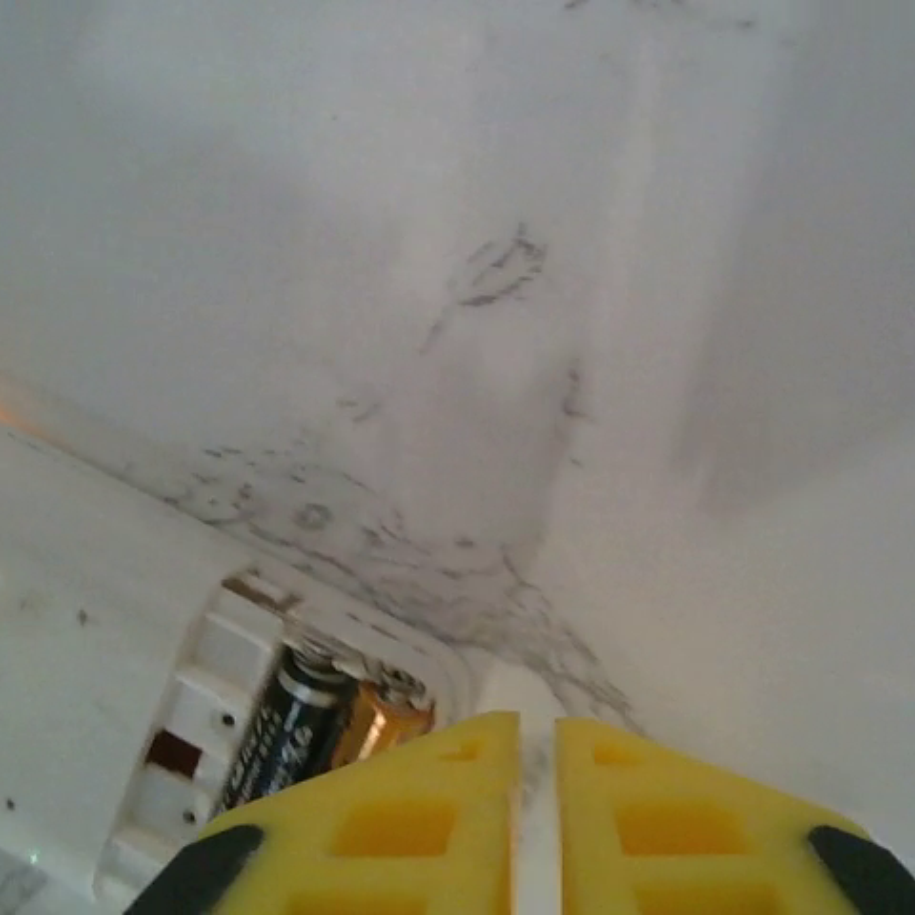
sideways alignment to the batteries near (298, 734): left: 32 millimetres
